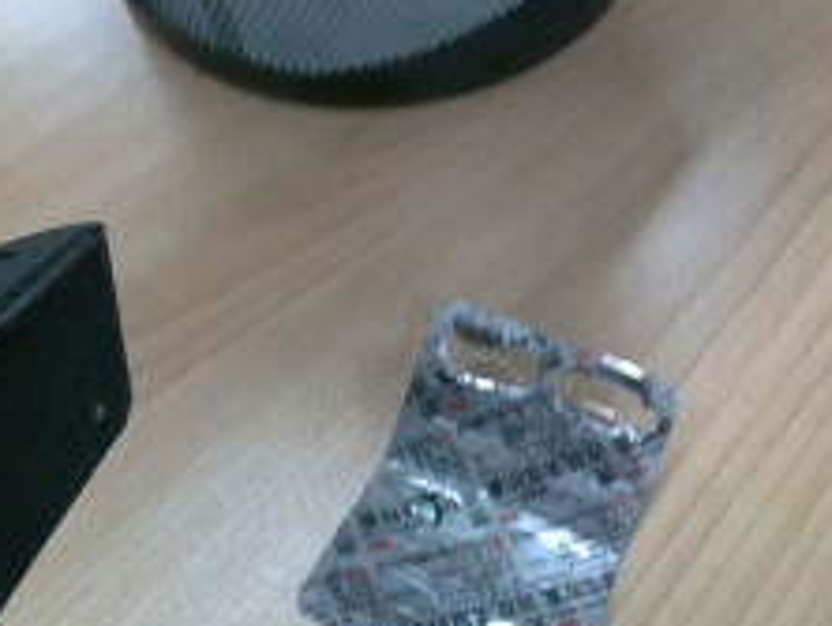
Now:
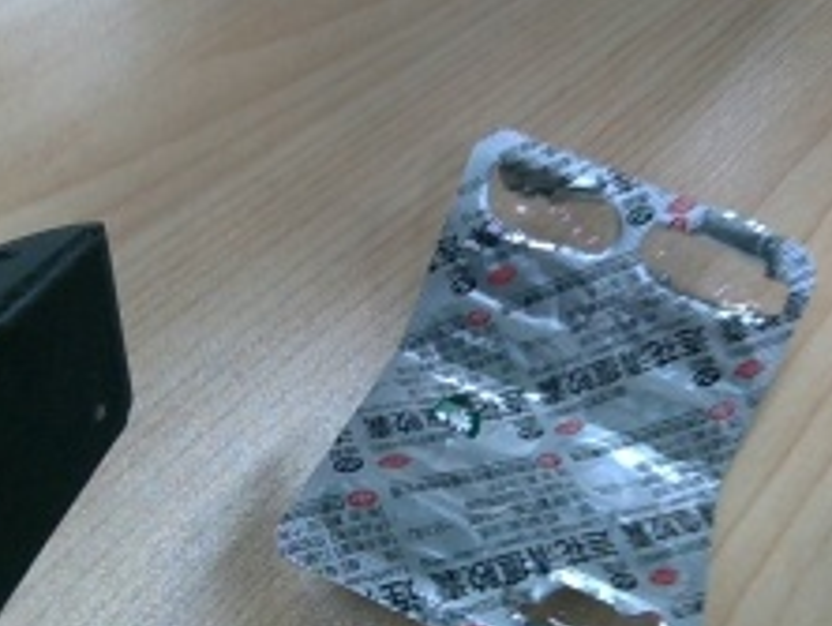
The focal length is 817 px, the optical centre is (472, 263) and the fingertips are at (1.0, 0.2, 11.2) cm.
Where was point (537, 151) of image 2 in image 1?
[479, 316]
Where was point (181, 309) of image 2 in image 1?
[224, 428]
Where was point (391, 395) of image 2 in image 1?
[378, 495]
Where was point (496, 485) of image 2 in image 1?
[452, 561]
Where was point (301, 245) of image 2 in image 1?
[312, 378]
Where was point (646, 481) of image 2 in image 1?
[564, 556]
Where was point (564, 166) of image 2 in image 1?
[498, 328]
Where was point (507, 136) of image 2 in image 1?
[459, 305]
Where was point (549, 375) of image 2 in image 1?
[493, 478]
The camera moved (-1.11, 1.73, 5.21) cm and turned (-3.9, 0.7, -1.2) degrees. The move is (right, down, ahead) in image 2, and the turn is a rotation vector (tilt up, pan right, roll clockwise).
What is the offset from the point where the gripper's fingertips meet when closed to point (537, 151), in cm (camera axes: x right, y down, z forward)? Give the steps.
Same point in image 1: (479, 316)
Lens distortion: small
Corrected for the turn = (479, 316) rotated by (3.9, -0.7, 1.2) degrees = (468, 260)
Shift in y = 260 - 151 = 109 px
Pixels from centre = 260 - 263 = -3 px
Depth = (focal length × move down - pixels from centre × move ahead) / shift = (817 × 1.73 - (-3) × 5.21) / 109 = (1413.41 - (-15.63)) / 109 = 1429.04 / 109 = 13.1 cm
Right of the camera = (x - centre x) × depth / focal length = (537 - 472) × 13.1 / 817 = 1.0 cm
Down from the camera = (y - centre y) × depth / focal length = (151 - 263) × 13.1 / 817 = -1.8 cm
Offset = (right, down, depth) - fingertips = (1.0, -1.8, 13.1) - (1.0, 0.2, 11.2) = (0.0, -2.0, 1.9) cm
Would closing now pinch that exact spot? no
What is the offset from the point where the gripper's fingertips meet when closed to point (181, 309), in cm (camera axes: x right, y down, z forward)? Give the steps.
Same point in image 1: (224, 428)
Lens distortion: small
Corrected for the turn = (224, 428) rotated by (3.9, -0.7, 1.2) degrees = (213, 366)
Shift in y = 366 - 309 = 57 px
Pixels from centre = 366 - 263 = 103 px
Depth = (focal length × move down - pixels from centre × move ahead) / shift = (817 × 1.73 - 103 × 5.21) / 57 = (1413.41 - 536.63) / 57 = 876.78 / 57 = 15.4 cm
Right of the camera = (x - centre x) × depth / focal length = (181 - 472) × 15.4 / 817 = -5.5 cm
Down from the camera = (y - centre y) × depth / focal length = (309 - 263) × 15.4 / 817 = 0.9 cm
Offset = (right, down, depth) - fingertips = (-5.5, 0.9, 15.4) - (1.0, 0.2, 11.2) = (-6.5, 0.7, 4.2) cm
Would closing now pinch that exact spot? no
